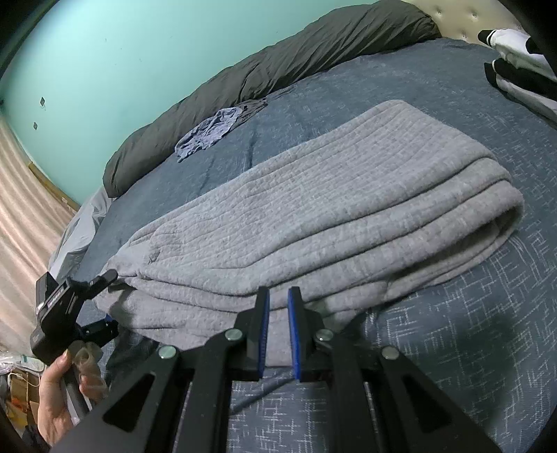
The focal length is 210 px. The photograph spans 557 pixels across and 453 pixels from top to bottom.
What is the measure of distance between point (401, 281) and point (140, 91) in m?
1.382

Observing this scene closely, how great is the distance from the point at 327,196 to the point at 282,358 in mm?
134

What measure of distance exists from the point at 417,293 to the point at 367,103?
33.3cm

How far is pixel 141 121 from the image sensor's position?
932mm

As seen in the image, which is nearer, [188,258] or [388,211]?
[388,211]

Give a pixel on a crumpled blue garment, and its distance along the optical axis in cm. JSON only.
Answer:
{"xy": [209, 132], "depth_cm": 65.3}

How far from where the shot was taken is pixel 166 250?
23.5cm

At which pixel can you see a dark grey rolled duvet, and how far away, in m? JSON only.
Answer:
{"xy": [279, 69], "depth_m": 0.586}

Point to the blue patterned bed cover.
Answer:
(470,348)

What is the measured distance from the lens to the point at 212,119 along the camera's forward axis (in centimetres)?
70.1

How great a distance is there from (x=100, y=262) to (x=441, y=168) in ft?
2.778

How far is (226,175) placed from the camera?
1.208 ft

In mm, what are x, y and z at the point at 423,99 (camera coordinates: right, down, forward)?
(237, -228, 232)

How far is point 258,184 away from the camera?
0.786 ft

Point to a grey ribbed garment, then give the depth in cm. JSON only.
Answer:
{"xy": [331, 209], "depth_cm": 15.8}

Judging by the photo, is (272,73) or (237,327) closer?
(237,327)

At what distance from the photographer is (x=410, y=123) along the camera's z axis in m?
0.161

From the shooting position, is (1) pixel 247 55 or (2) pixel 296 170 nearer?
(2) pixel 296 170

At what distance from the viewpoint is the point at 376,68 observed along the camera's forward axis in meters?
0.405

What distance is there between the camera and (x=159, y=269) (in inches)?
7.89

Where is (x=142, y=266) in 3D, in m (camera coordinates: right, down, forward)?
(-0.158, 0.032, 0.214)
